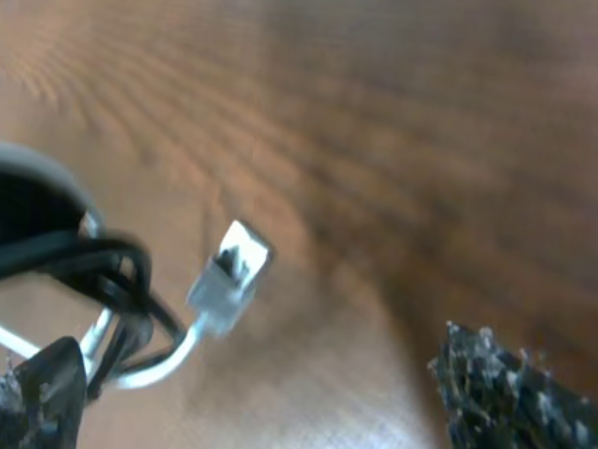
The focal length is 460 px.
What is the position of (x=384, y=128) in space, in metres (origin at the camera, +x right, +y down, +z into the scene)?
(0.030, -0.034, 0.164)

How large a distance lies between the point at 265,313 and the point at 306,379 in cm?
2.9

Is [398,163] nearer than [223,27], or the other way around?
[398,163]

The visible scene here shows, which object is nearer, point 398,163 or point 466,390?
point 466,390

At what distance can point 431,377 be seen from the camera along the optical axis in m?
0.129

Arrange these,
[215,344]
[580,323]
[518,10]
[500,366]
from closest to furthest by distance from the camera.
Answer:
[500,366] < [580,323] < [518,10] < [215,344]

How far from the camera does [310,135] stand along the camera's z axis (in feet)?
0.603

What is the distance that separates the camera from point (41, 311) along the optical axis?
26.2cm

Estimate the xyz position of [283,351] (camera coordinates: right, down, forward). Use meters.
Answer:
(-0.006, 0.043, 0.157)

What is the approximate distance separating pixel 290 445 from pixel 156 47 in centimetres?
25.2

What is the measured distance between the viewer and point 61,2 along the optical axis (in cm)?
45.8

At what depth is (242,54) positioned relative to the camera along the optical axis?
229mm

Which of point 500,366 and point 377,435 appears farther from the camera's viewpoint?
point 377,435

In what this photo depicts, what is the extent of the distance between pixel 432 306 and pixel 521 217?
1.33 inches

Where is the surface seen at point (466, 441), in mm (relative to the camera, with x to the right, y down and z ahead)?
(30, 40, 88)

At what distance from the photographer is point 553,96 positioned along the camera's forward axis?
0.135 metres

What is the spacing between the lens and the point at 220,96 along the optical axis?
22.9 centimetres

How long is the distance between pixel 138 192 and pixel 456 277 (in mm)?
174

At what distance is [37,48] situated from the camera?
1.486 ft

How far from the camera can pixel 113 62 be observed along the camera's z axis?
323 millimetres

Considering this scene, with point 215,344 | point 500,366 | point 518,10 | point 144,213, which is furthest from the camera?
point 144,213

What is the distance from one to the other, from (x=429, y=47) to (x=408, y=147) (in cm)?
3.9

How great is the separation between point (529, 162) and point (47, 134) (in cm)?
35.4
